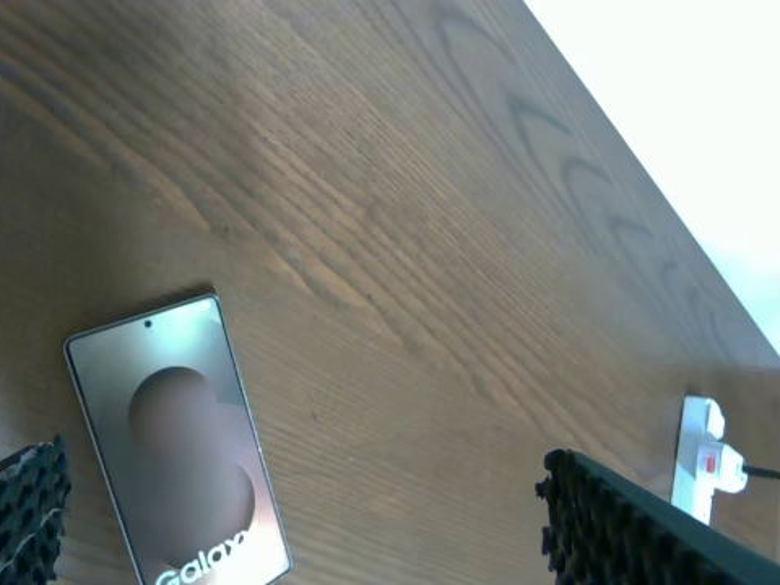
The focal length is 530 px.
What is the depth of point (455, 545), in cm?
39.5
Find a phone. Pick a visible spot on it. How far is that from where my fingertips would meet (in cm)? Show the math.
Where the fingertips would meet: at (312, 480), depth ~ 9.5 cm
Phone: at (153, 366), depth ~ 25.5 cm
Forward = object depth - fingertip depth = 25.5 - 9.5 = 16.0 cm
Right of the fingertips ~ -7.8 cm
Down from the fingertips ~ 0.1 cm
Straight-line distance = sqrt(forward**2 + right**2 + down**2) = sqrt(16.0**2 + (-7.8)**2 + 0.1**2) = 17.8 cm
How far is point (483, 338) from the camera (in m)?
0.43
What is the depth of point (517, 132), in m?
0.47
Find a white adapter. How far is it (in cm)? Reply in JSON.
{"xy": [709, 462], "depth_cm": 61.8}
